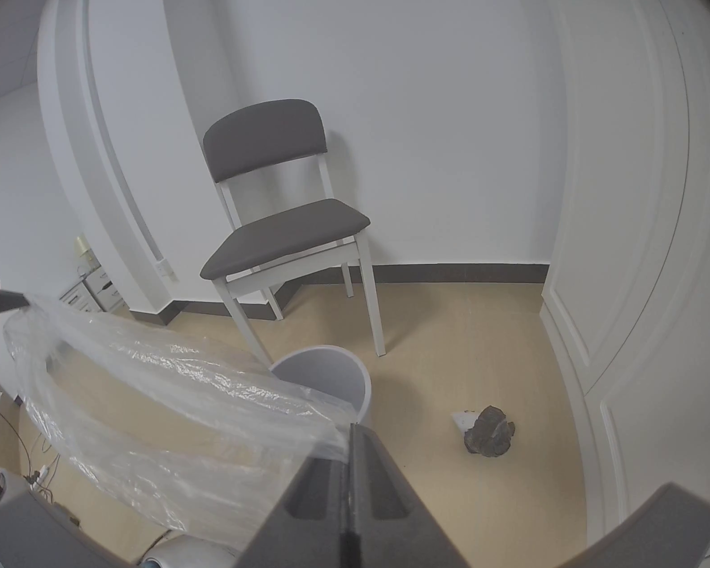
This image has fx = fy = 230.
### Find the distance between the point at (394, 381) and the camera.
About 0.628 m.

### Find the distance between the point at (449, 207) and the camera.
About 0.822 m.

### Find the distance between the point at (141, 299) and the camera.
About 1.071 m.

